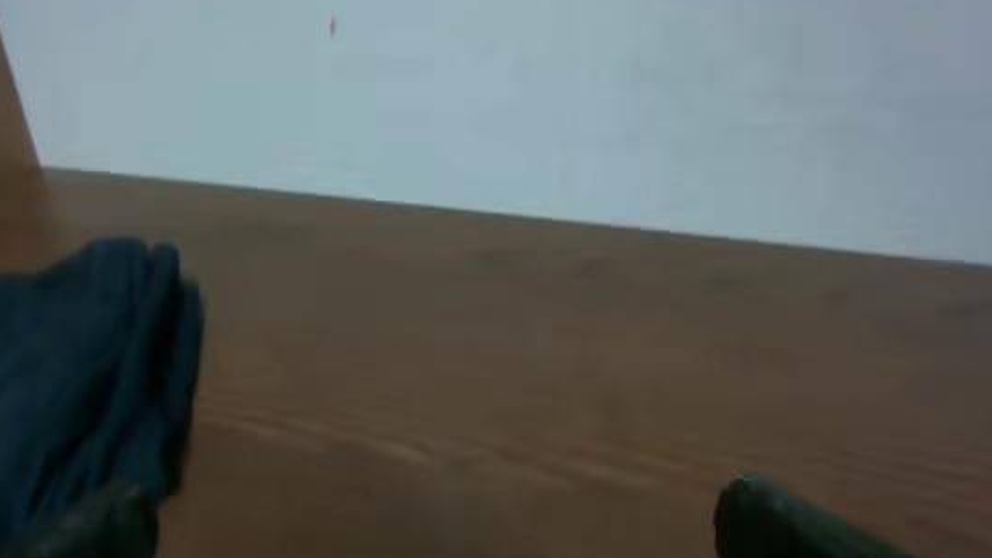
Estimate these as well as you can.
**How far forward, along the gripper's axis, is the cloth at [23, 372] from the tips of the jaws?**
7.5 in

**Could you tell me how far to the left or right the cloth is from the fingers?**
left: 8.6 in

